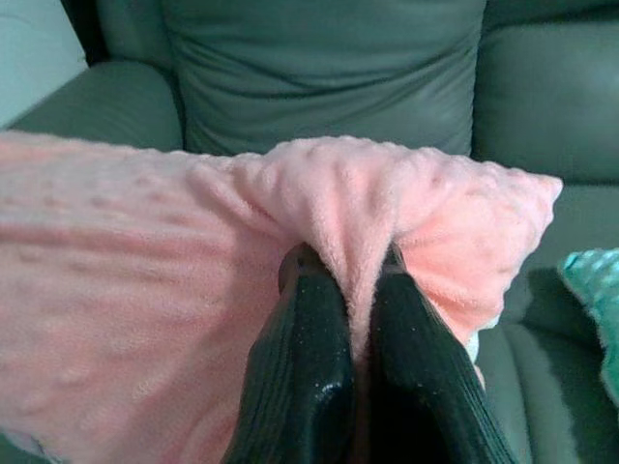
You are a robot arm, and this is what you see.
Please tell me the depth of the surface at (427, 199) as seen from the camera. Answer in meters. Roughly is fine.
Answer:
approximately 0.11 m
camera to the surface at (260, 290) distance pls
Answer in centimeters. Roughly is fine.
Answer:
approximately 11 cm
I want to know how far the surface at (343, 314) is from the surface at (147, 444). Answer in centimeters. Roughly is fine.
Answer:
approximately 7 cm
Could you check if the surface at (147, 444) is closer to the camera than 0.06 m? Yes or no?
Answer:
no
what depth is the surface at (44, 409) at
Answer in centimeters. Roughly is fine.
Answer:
approximately 11 cm
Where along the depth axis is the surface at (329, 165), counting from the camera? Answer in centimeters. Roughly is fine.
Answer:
approximately 11 cm
